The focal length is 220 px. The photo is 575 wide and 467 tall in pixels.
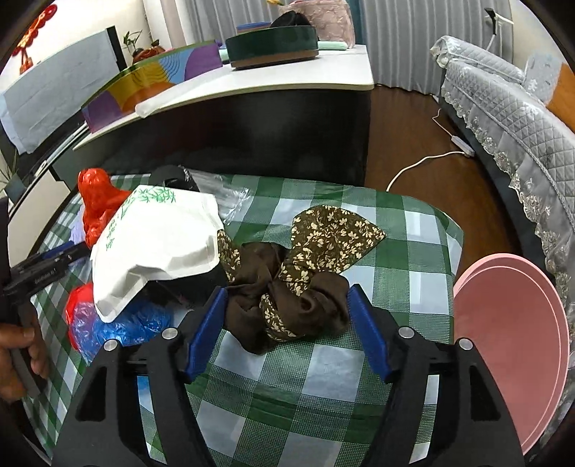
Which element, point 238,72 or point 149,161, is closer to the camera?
point 238,72

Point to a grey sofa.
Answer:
(503, 108)

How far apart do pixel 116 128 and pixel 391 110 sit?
139.0 centimetres

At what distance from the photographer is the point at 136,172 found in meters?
0.290

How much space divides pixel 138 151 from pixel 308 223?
0.270 meters

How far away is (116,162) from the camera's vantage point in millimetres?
285

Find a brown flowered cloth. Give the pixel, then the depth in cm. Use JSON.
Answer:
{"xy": [287, 287], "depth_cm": 11.1}

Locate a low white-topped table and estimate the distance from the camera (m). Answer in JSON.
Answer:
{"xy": [287, 82], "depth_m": 0.144}

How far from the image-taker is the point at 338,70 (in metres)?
0.170

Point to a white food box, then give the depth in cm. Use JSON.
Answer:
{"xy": [158, 244], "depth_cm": 11.9}

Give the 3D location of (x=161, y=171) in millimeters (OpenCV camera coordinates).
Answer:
(-113, -58, 170)

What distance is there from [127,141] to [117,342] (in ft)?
0.980

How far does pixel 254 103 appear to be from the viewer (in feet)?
0.525

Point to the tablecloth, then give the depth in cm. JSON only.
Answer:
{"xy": [413, 258], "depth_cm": 14.6}

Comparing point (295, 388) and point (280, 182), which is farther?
point (280, 182)

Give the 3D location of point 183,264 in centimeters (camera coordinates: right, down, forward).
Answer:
(-6.2, 1.7, 12.0)

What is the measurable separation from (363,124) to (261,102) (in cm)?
8.5

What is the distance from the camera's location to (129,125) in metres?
0.210

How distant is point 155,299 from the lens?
138 mm

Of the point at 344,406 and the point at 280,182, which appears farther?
the point at 280,182

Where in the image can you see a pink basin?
(510, 341)

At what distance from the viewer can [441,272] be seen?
134 mm

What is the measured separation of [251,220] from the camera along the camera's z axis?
0.195 meters
